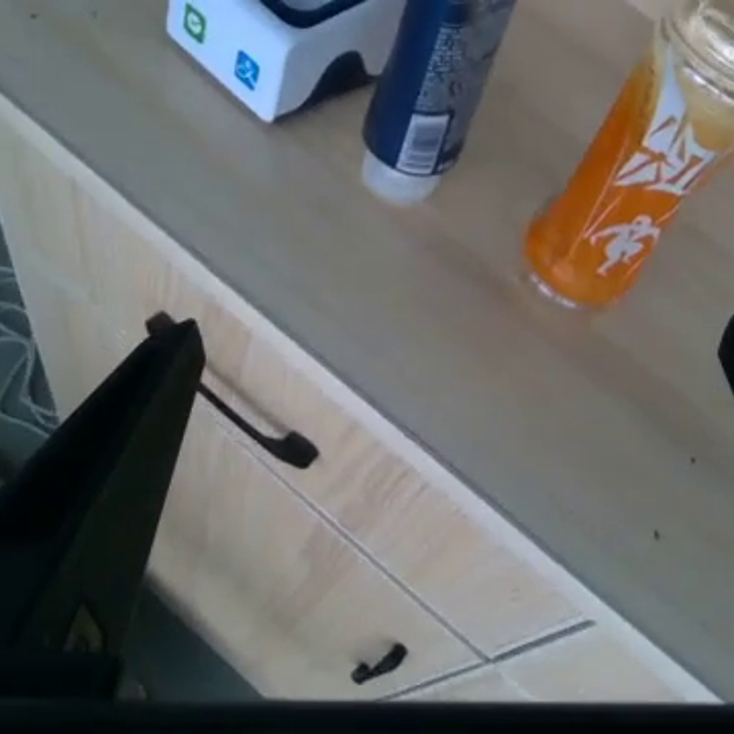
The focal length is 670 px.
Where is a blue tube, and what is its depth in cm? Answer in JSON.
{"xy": [453, 29], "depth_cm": 29.5}
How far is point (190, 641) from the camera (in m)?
1.181
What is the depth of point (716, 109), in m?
0.258
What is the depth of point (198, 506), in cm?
67.9
